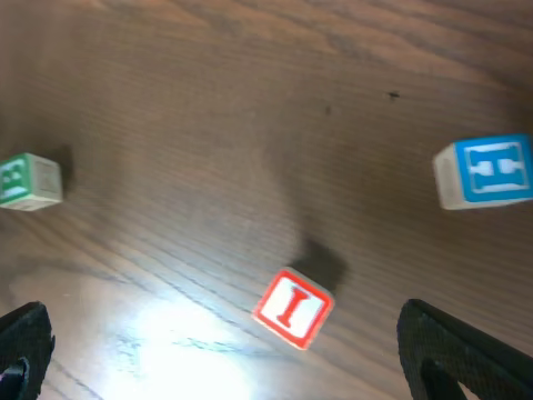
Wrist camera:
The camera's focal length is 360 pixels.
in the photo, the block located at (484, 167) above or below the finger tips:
Above.
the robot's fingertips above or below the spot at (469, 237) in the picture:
Below.
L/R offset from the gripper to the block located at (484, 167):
Right: 12 cm.
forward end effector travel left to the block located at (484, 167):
9 cm.
